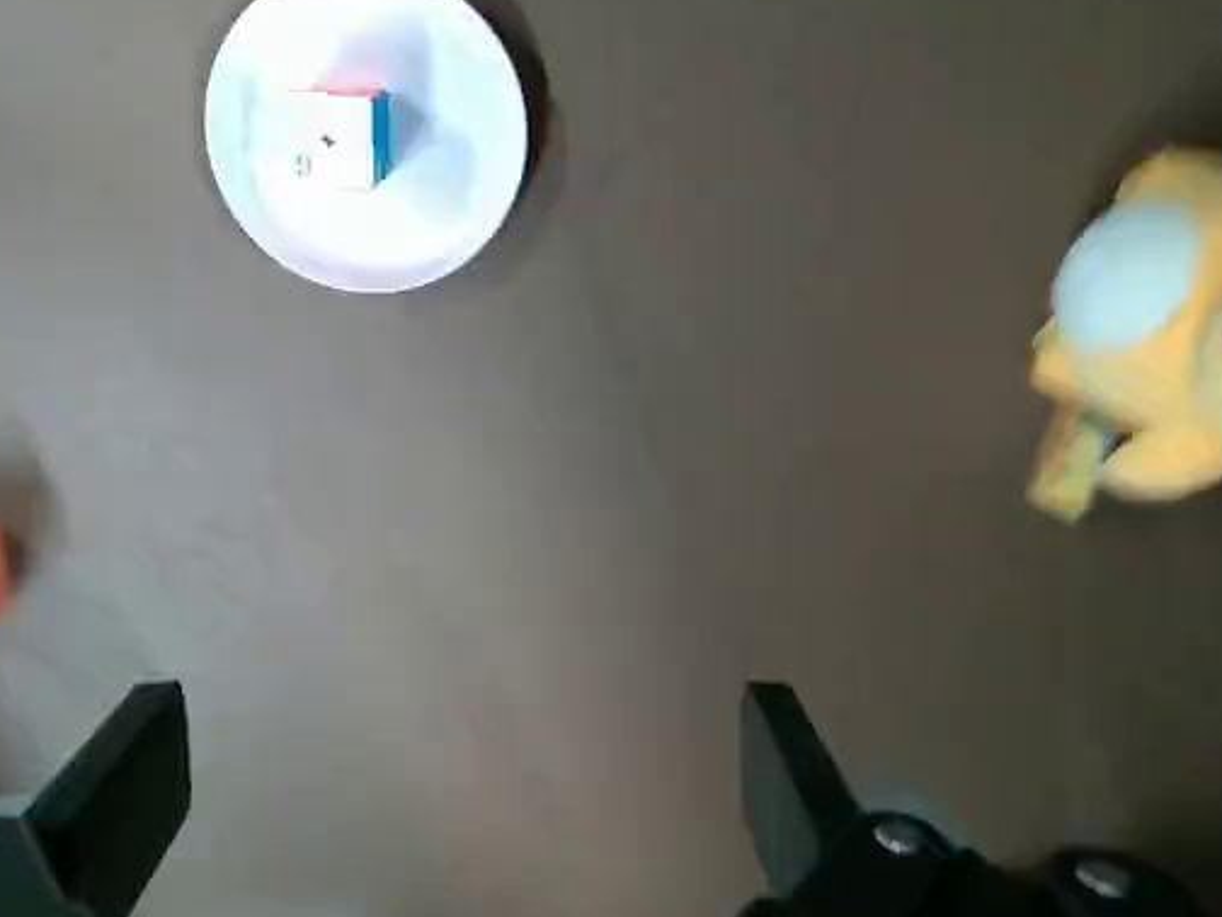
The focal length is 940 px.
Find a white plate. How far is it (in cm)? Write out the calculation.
Position in the image: (345, 25)
Edges: (207, 127), (527, 127)
Size in pixels = 527 - 207 = 320 px
Real size ≈ 18.1 cm
Depth = focal length × real size / size in pixels = 940 × 18.1 / 320 = 53.2 cm
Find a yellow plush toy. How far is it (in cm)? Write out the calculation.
Position in the image: (1165, 355)
Edges: (1163, 151), (1163, 498)
Size in pixels = 498 - 151 = 347 px
Real size ≈ 18.1 cm
Depth = focal length × real size / size in pixels = 940 × 18.1 / 347 = 49.0 cm
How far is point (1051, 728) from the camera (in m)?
0.645
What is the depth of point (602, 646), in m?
0.643
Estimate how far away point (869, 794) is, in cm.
67.0
